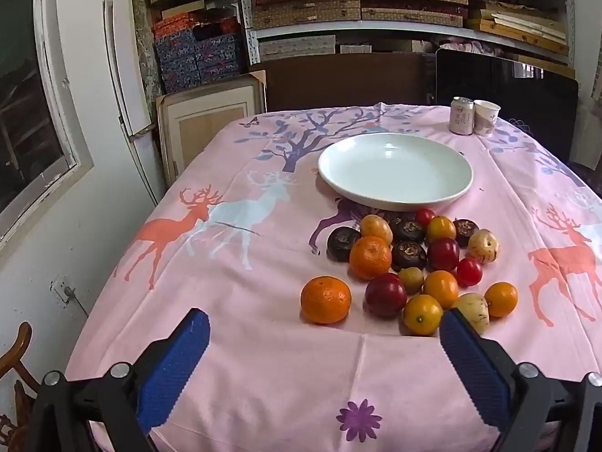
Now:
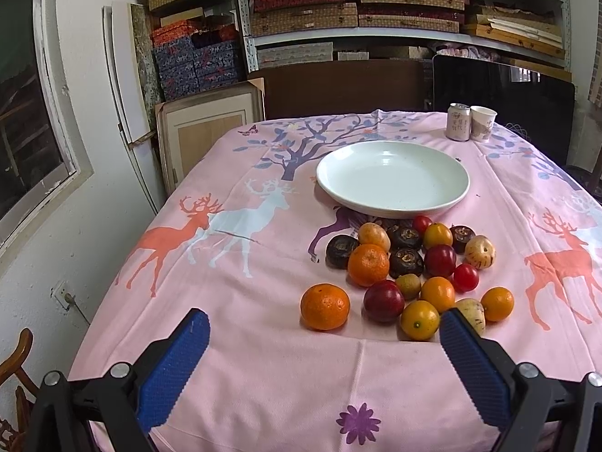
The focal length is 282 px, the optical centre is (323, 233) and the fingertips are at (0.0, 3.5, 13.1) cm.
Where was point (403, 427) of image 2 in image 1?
[405, 423]
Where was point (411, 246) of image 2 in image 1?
[413, 239]
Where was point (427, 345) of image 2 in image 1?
[430, 340]
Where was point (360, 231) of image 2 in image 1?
[362, 223]
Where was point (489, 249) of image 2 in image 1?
[493, 244]
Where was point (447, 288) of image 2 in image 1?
[450, 282]
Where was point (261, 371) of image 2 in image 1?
[259, 366]
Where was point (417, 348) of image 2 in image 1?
[419, 343]
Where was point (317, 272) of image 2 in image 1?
[318, 265]
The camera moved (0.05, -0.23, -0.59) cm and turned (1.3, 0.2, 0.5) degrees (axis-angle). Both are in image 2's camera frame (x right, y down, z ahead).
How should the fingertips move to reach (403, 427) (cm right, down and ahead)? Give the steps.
Match in image 1: (405, 423)
Lens distortion: too large to triangulate
Depth ≈ 16.9 cm
Right of the camera ≈ 6.0 cm
Down from the camera ≈ 14.6 cm
From the fingertips = (right, down, depth) - fingertips = (6.0, 14.6, 16.9) - (0.0, 3.5, 13.1) = (6.0, 11.1, 3.8) cm
Between the fingers? no
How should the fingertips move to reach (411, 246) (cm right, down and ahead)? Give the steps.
Match in image 1: (413, 239)
Lens distortion: small
With the camera's turn undone = (413, 239) rotated by (-1.3, -0.2, -0.5) degrees = (412, 245)
Disparity in x = 412 - 411 = 1 px, too small to triangulate
Depth ≈ 32.8 cm
Right of the camera ≈ 10.5 cm
Down from the camera ≈ 1.6 cm
From the fingertips = (right, down, depth) - fingertips = (10.5, 1.6, 32.8) - (0.0, 3.5, 13.1) = (10.5, -1.9, 19.7) cm
Between the fingers? no
